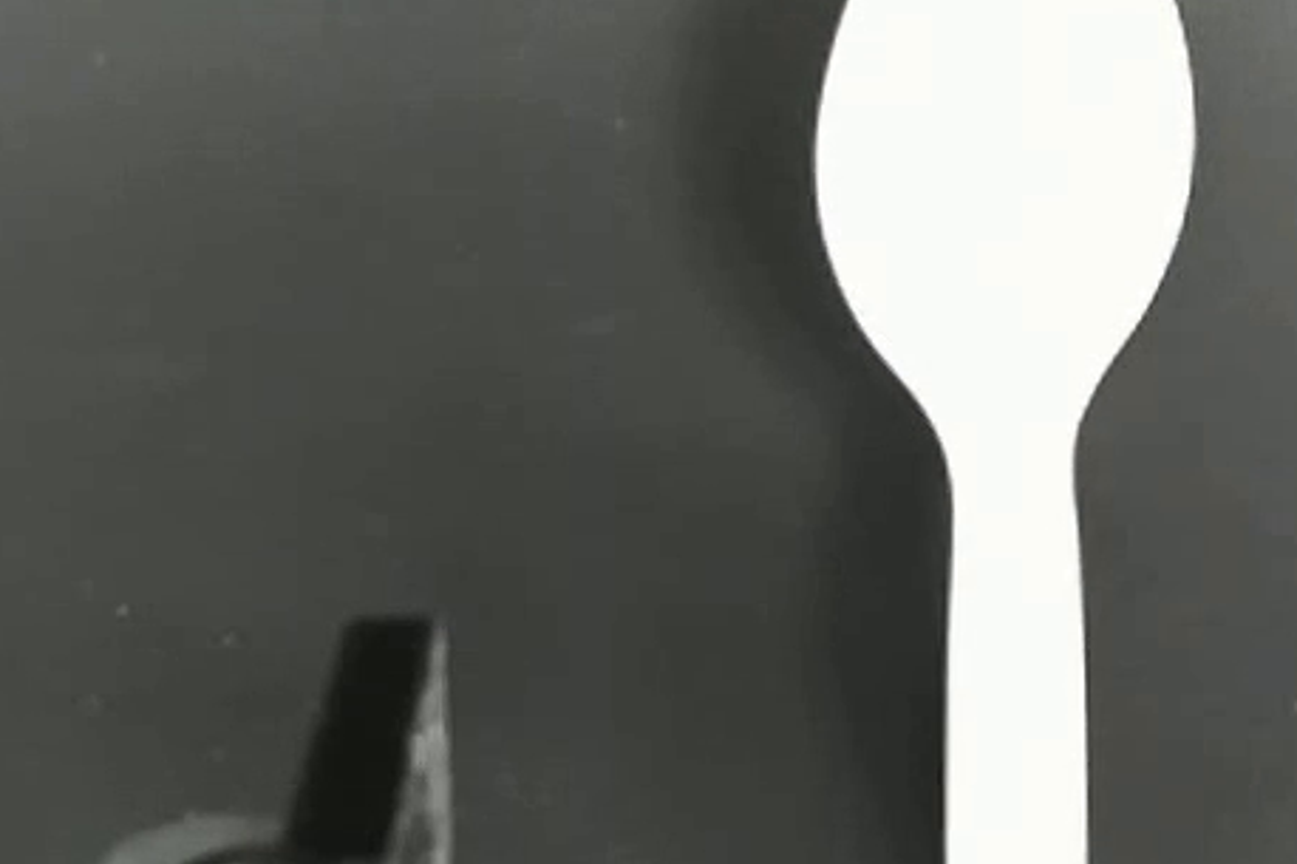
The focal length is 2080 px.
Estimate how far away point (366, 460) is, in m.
0.197
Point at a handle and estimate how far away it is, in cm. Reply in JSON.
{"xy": [1012, 618], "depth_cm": 19.8}
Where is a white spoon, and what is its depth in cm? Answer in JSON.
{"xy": [1012, 66], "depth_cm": 17.8}
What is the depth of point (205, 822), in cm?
20.7
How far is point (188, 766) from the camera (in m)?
0.208
